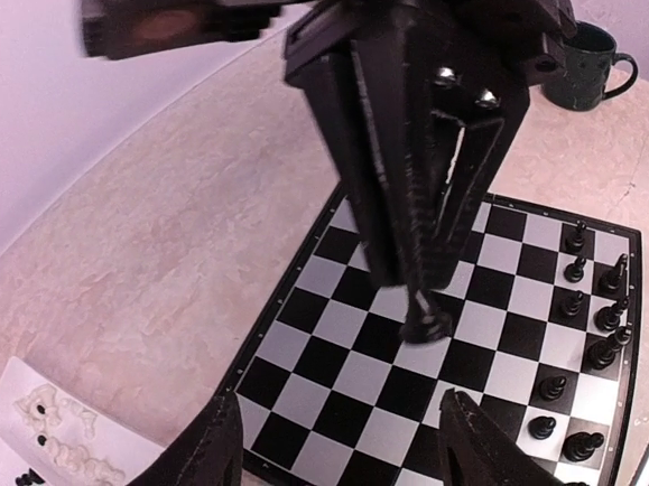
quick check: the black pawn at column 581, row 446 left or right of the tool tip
right
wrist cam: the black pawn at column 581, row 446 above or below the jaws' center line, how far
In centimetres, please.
down 11.6 centimetres
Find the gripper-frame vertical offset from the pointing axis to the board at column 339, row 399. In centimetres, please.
down 12.9 centimetres
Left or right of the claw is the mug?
right
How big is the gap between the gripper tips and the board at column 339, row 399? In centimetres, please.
approximately 16.7 centimetres
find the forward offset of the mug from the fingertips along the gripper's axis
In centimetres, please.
approximately 33.8 centimetres
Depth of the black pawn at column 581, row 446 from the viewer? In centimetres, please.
approximately 17.9 centimetres
